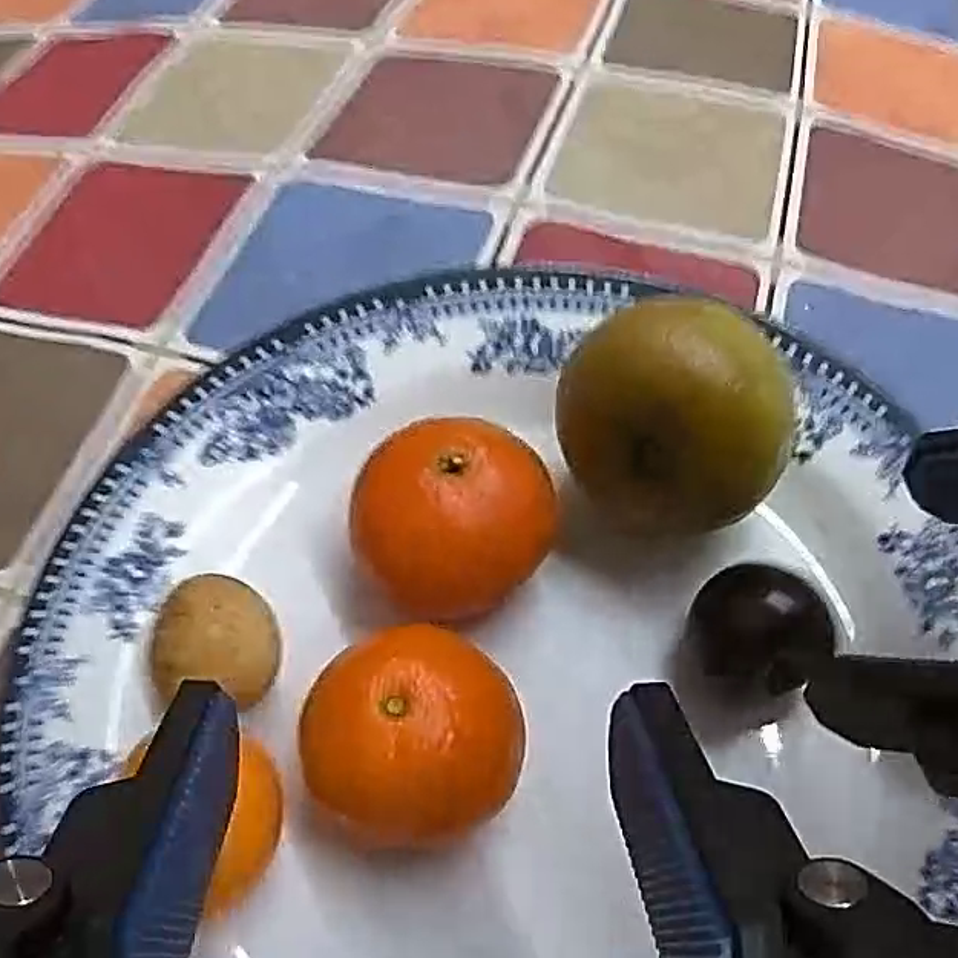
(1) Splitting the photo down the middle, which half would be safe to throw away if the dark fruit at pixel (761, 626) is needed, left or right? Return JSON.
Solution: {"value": "left"}
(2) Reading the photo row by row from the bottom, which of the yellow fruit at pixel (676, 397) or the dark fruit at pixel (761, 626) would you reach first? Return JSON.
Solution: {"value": "the dark fruit"}
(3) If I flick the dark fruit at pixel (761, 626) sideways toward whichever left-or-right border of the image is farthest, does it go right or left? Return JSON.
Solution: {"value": "left"}
